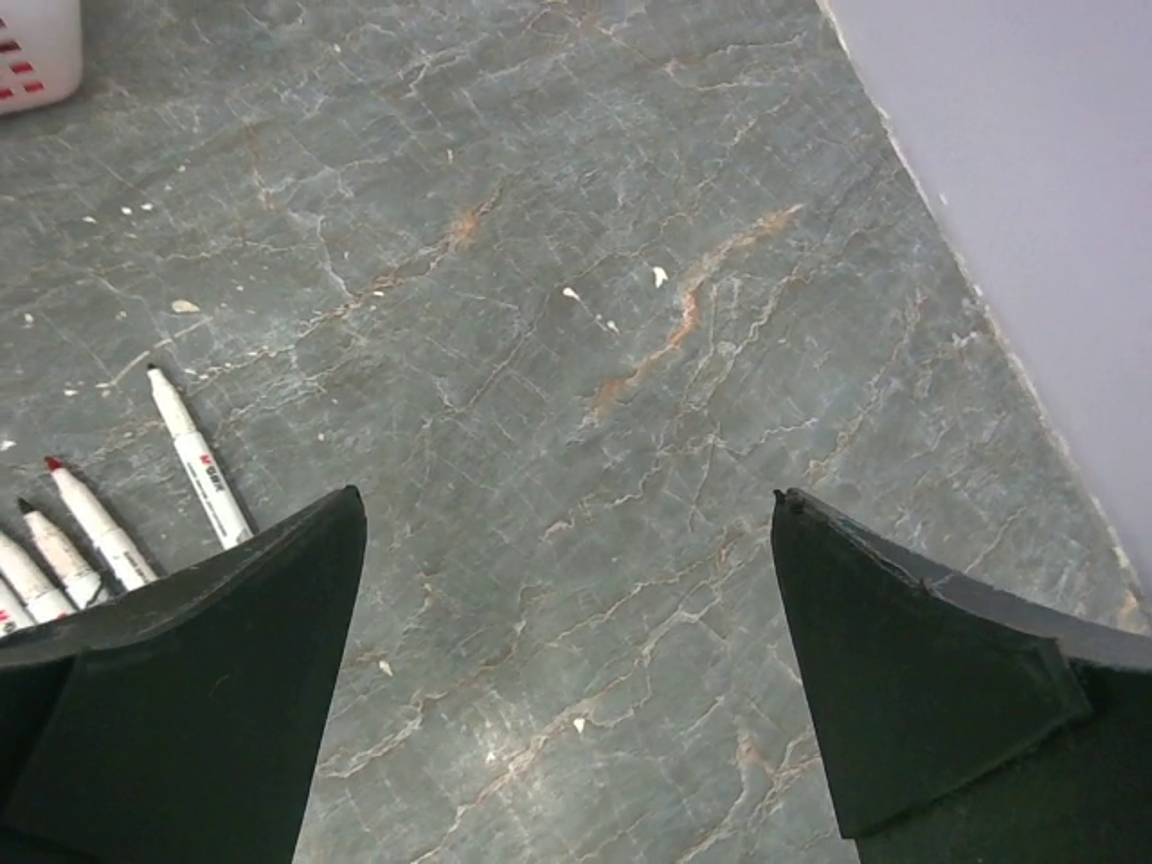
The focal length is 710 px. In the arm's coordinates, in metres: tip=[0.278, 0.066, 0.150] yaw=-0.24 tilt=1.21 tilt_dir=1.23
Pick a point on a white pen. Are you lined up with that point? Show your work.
White pen: pixel (202, 468)
Going straight down, the gripper lands at: (481, 579)
Error right in the picture ≈ -0.104 m
Error up in the picture ≈ 0.035 m
Picture right, in the arm's axes = (cos(yaw), sin(yaw)) = (cos(-0.24), sin(-0.24)) = (0.971, -0.238)
Picture up, in the arm's axes = (-sin(yaw), cos(yaw)) = (0.238, 0.971)
Move = error right * picture right + error up * picture up = -0.104 * (0.971, -0.238) + 0.035 * (0.238, 0.971) = (-0.093, 0.059) m
New position = tip + move = (0.278, 0.066) + (-0.093, 0.059) = (0.185, 0.125) m
Distance to move = sqrt((-0.093)^2 + 0.059^2) = 0.110 m
Lined up (within 0.02 m)? 0.110 >= 0.02, so no
